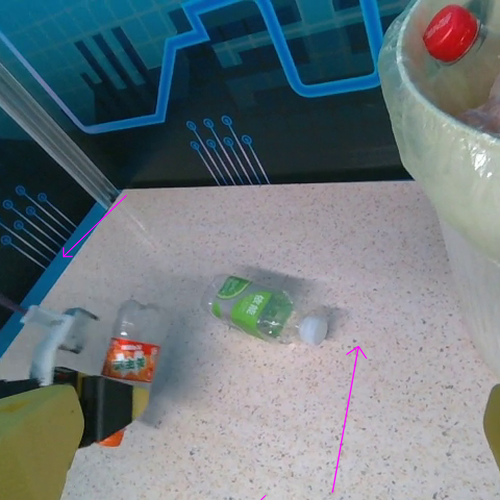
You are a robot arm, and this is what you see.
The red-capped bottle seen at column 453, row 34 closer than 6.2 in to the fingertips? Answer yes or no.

no

